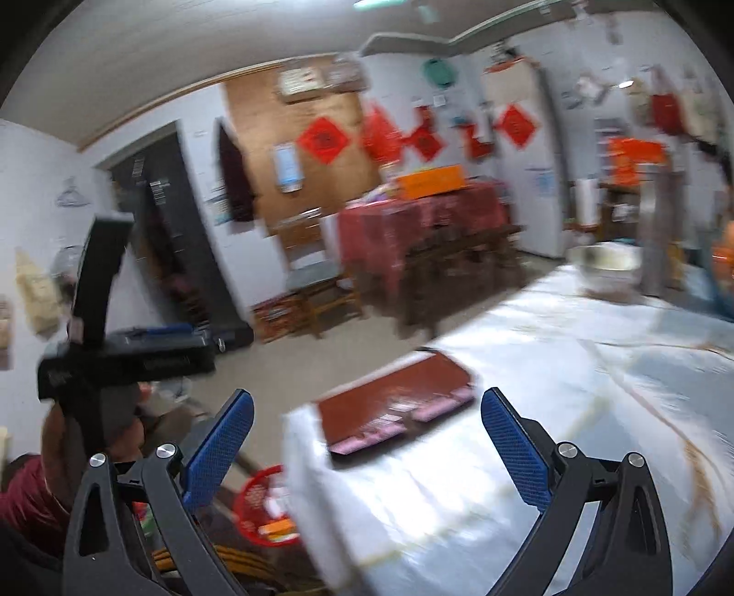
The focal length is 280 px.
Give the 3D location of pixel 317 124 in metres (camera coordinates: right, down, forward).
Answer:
(-0.418, -1.486, 1.863)

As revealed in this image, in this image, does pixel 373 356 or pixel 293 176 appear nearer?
pixel 373 356

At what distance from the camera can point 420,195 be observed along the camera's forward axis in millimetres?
1455

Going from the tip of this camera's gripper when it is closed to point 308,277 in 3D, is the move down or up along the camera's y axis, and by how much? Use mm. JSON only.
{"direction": "up", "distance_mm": 264}

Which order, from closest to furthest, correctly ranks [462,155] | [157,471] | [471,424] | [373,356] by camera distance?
1. [157,471]
2. [471,424]
3. [373,356]
4. [462,155]

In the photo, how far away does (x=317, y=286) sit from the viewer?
5.799 ft

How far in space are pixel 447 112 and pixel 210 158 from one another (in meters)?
2.234

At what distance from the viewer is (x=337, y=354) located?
172.9cm

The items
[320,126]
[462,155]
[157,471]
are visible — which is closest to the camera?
[157,471]

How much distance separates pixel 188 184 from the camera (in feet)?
5.422

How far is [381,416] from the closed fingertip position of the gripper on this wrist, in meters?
0.131

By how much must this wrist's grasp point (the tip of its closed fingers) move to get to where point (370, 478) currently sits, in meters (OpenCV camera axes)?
(-0.001, 0.109, 0.084)

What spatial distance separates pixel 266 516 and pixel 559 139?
9.449 ft

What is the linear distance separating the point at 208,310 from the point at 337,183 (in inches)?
62.35

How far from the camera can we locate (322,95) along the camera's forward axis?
1.769 meters

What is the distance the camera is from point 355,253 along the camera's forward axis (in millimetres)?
1851

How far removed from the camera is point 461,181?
4.745ft

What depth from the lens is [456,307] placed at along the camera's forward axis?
1.852m

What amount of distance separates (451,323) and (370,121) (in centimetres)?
176.6

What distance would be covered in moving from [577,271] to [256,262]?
6.882ft

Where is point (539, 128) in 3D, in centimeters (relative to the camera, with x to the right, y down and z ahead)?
(133.0, -142.9, 156.1)

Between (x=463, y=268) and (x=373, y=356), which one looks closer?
(x=373, y=356)

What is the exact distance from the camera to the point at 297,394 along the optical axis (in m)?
1.466

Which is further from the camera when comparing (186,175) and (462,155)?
(462,155)

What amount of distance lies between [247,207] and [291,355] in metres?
1.097

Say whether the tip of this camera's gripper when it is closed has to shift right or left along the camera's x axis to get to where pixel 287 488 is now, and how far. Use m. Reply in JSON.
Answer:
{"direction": "left", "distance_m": 0.081}

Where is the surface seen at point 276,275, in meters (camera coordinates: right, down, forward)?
(-0.734, -0.279, 2.138)
